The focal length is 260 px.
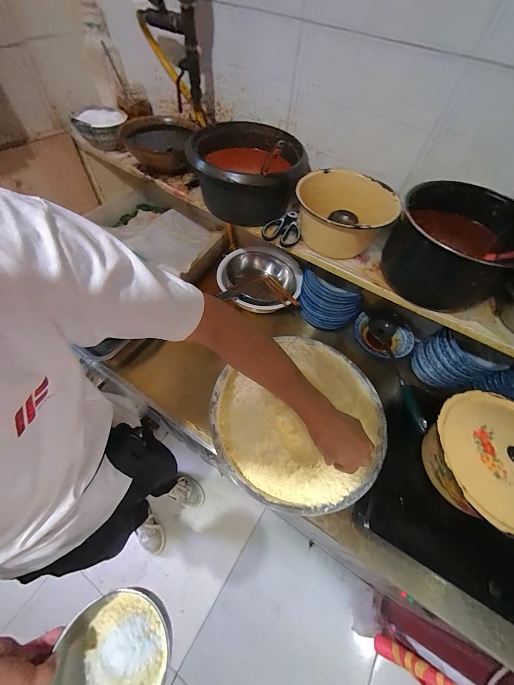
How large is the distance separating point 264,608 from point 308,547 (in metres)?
0.28

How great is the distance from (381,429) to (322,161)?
655mm

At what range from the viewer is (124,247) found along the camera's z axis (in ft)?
0.91

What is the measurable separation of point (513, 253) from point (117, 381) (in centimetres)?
85.7

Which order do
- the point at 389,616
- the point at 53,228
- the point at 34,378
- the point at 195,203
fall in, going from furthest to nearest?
the point at 389,616 → the point at 195,203 → the point at 34,378 → the point at 53,228

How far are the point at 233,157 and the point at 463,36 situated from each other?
0.47m

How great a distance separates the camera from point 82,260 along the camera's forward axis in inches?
9.39

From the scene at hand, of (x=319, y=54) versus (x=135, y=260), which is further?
(x=319, y=54)

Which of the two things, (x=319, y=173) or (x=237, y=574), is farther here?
(x=237, y=574)

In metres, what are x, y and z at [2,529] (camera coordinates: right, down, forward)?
(-0.306, 0.225, 0.312)

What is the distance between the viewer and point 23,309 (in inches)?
8.65

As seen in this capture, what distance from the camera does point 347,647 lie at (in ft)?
3.37

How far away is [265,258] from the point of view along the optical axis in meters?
0.88

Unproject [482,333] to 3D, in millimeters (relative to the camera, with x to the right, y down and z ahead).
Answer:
(429, -17, 493)

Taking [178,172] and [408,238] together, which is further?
[178,172]

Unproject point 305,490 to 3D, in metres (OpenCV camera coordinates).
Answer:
(0.091, 0.276, 0.483)

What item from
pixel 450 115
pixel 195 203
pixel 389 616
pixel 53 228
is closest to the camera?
pixel 53 228

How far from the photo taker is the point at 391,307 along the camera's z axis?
30.75 inches

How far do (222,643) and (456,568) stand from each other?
1035 mm

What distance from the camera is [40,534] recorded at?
1.170 feet

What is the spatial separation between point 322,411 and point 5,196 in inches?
15.86

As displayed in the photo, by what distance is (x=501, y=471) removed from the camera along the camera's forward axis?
0.44 meters

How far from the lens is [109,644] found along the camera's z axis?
1.287 feet
